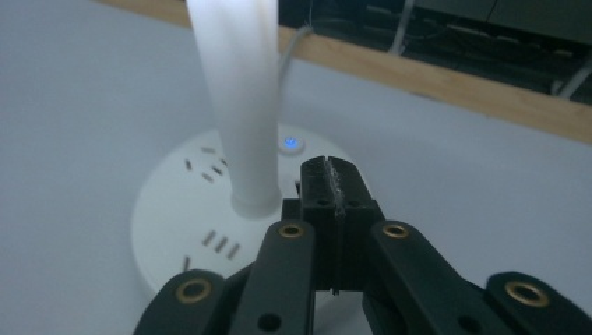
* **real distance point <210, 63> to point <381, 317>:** 78 mm
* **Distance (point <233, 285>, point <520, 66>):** 1930 mm
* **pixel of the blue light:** <292, 144>
